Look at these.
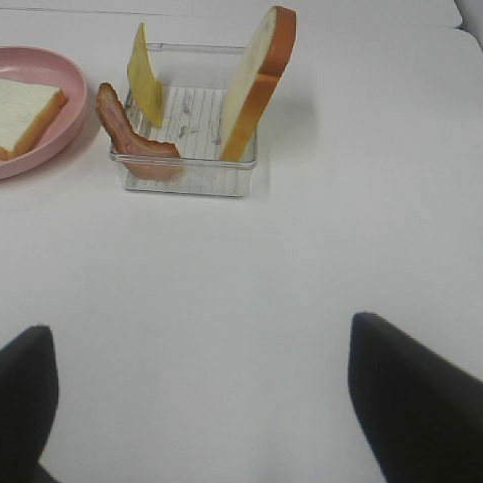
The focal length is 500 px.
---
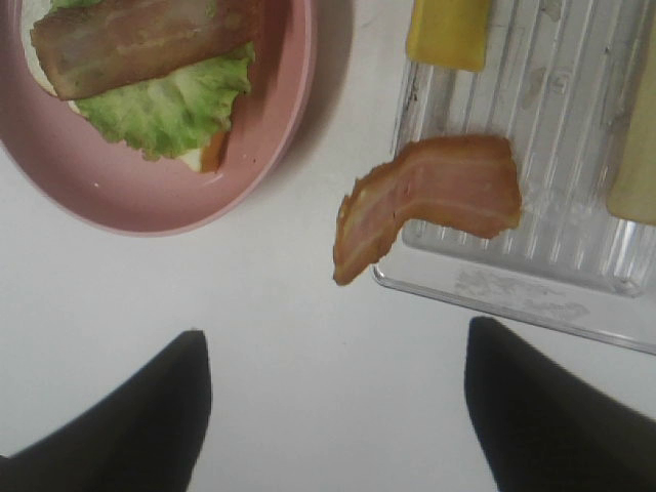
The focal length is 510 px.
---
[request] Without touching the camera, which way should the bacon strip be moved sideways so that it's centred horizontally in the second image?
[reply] left
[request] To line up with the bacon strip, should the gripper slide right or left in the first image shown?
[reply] left
